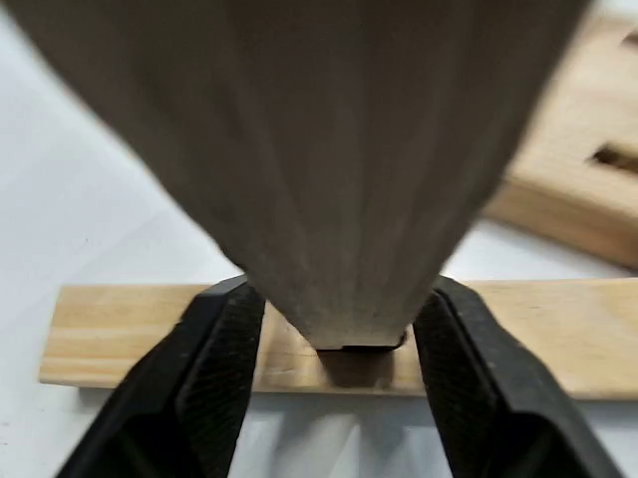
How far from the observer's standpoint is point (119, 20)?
0.087 ft

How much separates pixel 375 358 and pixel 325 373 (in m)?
0.018

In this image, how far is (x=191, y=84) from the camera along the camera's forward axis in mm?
27

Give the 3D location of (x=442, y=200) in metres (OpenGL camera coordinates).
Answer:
(0.014, 0.007, -0.037)

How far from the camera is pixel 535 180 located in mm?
122

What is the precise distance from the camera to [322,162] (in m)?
0.032

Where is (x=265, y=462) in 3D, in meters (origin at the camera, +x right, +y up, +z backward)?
(-0.021, -0.071, -0.104)

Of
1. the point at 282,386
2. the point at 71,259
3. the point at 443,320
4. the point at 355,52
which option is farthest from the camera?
the point at 71,259

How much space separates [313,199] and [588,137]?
15.2 cm

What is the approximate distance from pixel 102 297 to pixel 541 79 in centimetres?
14.7

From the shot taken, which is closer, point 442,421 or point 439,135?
point 439,135

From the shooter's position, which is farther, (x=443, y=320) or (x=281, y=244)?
(x=443, y=320)

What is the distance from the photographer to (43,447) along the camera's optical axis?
113mm

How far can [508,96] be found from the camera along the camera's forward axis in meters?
0.027

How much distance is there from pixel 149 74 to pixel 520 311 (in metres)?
0.115

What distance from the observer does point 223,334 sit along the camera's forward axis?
0.066 metres

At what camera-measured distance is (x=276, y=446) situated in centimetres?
10.6

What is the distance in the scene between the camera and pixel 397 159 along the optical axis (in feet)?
0.103

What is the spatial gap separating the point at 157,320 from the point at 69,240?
95 mm

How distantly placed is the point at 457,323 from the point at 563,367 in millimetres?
56

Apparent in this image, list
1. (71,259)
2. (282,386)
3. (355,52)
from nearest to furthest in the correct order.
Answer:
(355,52) → (282,386) → (71,259)

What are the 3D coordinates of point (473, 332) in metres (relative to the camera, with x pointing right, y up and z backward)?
(0.029, -0.015, -0.060)

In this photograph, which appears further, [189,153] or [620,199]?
[620,199]
